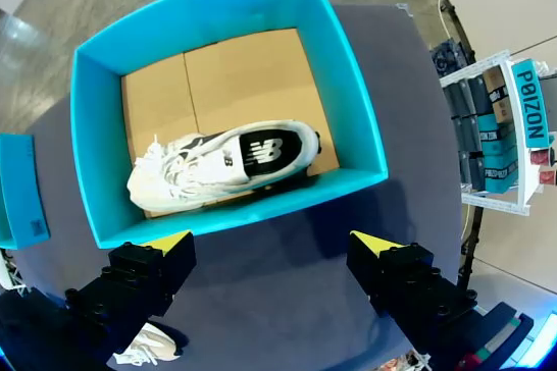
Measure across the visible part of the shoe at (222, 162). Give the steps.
True span ≈ 7.2 cm
Edges: (218, 133), (228, 195)
Span in the image = √((228 − 218)² + (195 − 133)²) = 63 px
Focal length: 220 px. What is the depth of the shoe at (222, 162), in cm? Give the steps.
Distance from the camera = focal length × true span / span in the image = 220 × 7.2 / 63 = 25.1 cm
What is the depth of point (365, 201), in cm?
35.2
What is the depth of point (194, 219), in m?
0.25
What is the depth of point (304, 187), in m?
0.27
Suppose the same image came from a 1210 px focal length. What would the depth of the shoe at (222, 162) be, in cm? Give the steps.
Distance from the camera = focal length × true span / span in the image = 1210 × 7.2 / 63 = 138.3 cm
